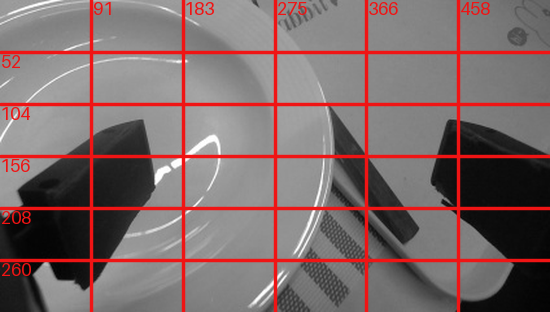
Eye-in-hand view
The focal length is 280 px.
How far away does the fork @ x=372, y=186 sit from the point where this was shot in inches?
6.5 inches.
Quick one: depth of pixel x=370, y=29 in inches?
9.1 inches.
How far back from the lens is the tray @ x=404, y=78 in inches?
8.6 inches.
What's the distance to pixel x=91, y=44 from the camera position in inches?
6.4 inches.
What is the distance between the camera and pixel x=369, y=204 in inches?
6.6 inches.
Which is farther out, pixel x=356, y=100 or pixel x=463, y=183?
Pixel x=356, y=100.
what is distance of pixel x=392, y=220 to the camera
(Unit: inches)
6.3 inches.
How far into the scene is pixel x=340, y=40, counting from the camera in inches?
8.8 inches.
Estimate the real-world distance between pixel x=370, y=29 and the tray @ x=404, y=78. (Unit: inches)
2.0 inches.
